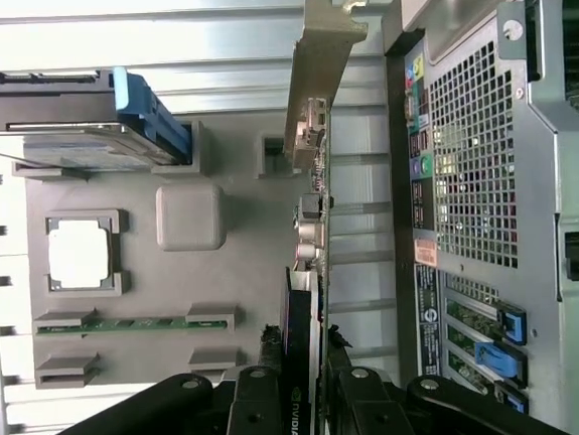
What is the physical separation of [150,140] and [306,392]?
135mm

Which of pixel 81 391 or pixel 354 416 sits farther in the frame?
pixel 81 391

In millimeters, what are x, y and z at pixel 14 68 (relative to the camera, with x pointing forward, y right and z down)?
(308, -217, -117)

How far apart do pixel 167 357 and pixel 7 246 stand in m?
0.15

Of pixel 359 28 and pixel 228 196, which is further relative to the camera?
pixel 228 196

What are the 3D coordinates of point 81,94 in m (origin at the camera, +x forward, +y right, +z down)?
(0.156, -0.083, -0.049)

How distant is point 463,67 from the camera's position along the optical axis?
8.80 inches

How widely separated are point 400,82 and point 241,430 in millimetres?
288

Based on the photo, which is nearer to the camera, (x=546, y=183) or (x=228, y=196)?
(x=546, y=183)

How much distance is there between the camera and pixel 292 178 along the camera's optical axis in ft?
1.04

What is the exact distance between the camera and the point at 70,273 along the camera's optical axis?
287 millimetres

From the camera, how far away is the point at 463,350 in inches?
10.86

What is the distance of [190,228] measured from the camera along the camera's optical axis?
0.17 metres

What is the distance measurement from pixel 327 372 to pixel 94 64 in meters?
0.30

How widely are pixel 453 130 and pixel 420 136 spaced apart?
0.04 m

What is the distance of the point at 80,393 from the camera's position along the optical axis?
31.3 cm

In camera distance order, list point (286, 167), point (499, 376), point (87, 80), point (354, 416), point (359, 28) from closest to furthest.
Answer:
point (354, 416)
point (359, 28)
point (87, 80)
point (499, 376)
point (286, 167)

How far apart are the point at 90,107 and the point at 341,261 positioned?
223mm

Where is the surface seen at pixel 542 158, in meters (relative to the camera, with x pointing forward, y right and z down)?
(0.165, 0.105, -0.024)

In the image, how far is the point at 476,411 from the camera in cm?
8.9

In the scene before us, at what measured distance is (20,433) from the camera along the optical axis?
31.2 centimetres

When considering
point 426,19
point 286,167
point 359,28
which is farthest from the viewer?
point 286,167

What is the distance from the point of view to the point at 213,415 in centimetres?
9.4
